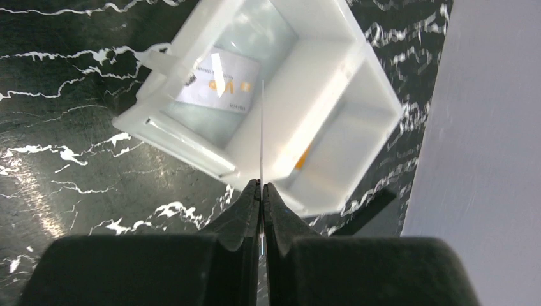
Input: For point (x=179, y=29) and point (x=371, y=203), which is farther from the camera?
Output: Point (x=371, y=203).
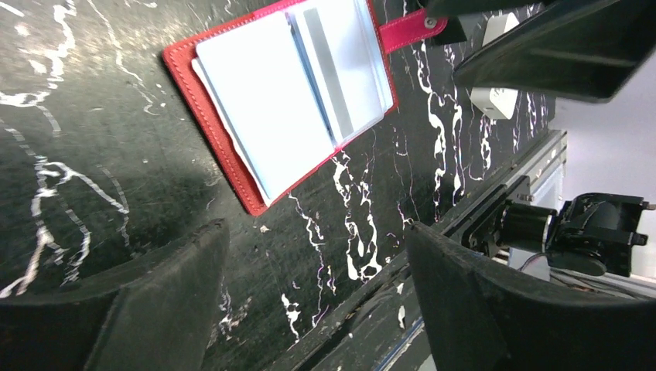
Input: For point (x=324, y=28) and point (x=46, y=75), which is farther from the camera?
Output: Point (x=324, y=28).
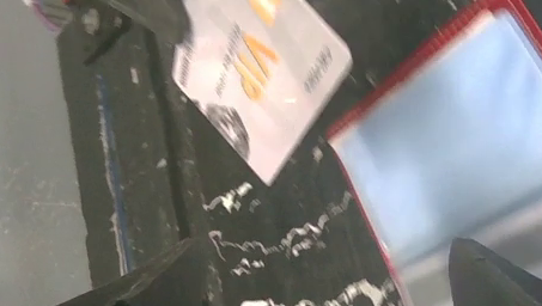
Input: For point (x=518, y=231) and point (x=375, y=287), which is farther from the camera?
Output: Point (x=375, y=287).
